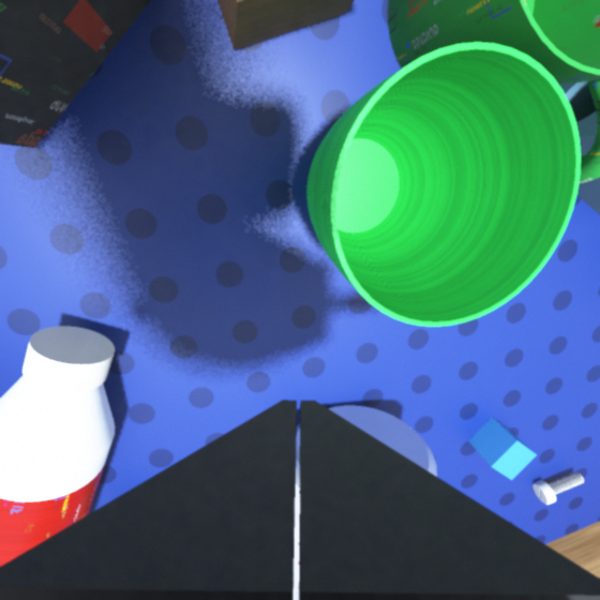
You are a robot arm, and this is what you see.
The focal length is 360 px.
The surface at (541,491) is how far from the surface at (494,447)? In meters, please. 0.080m
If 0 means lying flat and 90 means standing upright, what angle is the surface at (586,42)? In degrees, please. 85°
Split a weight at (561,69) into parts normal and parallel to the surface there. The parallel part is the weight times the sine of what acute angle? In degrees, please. 87°
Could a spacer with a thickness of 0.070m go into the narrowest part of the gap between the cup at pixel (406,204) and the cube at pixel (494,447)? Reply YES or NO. YES
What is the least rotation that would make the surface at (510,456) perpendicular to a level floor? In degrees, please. 89°
